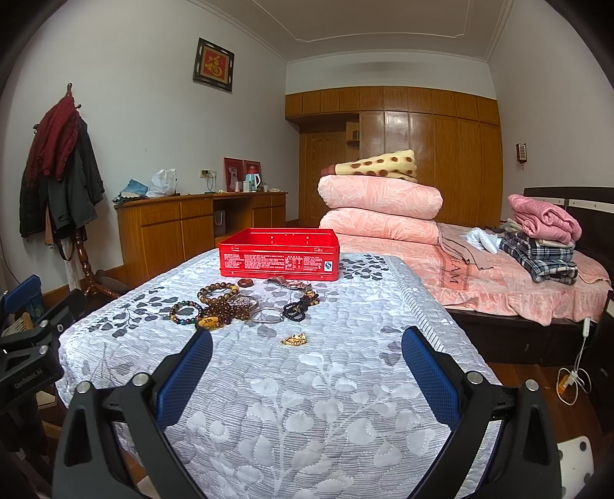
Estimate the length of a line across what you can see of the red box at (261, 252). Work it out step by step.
Physical size ≈ 24.2 cm
Opposite edges: (219, 251), (339, 255)
Apparent size = √((339 - 219)² + (255 - 251)²) = 120 px
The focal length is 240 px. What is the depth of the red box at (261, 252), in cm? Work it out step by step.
Distance from the camera = focal length · physical size / apparent size = 240 · 24.2 / 120 = 48.4 cm
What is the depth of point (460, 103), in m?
2.47
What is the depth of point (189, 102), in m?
1.92
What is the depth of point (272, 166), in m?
3.63
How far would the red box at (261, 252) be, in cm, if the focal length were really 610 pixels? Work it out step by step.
Distance from the camera = focal length · physical size / apparent size = 610 · 24.2 / 120 = 123.0 cm
